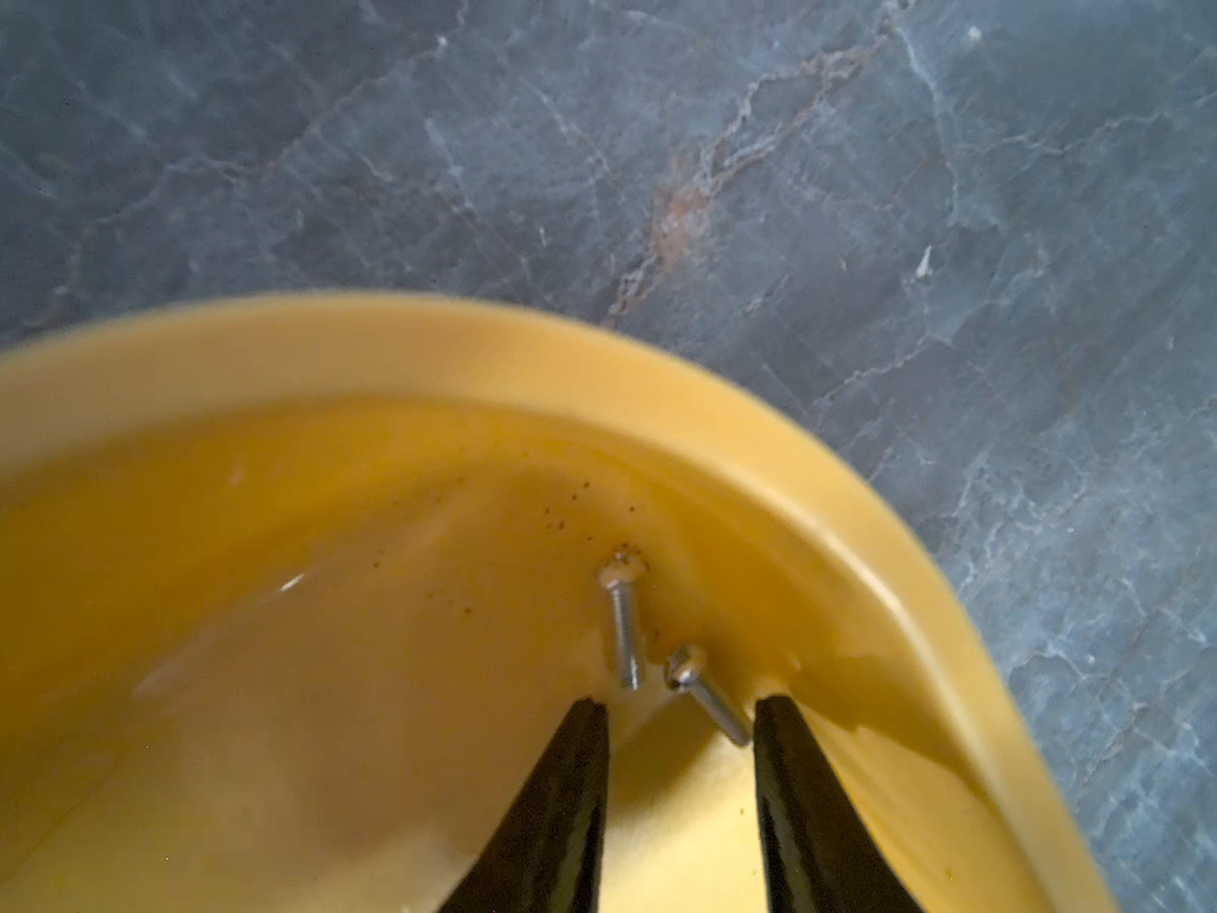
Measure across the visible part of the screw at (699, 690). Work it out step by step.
Real size ≈ 2.2 cm
Opposite edges: (675, 652), (735, 744)
Size in the image = √((735 − 675)² + (744 − 652)²) = 110 px
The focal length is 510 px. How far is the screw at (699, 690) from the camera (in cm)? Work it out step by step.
Depth = focal length × real size / size in the image = 510 × 2.2 / 110 = 10.2 cm
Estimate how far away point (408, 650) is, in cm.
9.2
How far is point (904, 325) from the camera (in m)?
0.113
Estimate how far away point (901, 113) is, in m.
0.110
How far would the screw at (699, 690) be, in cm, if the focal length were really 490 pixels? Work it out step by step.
Depth = focal length × real size / size in the image = 490 × 2.2 / 110 = 9.8 cm
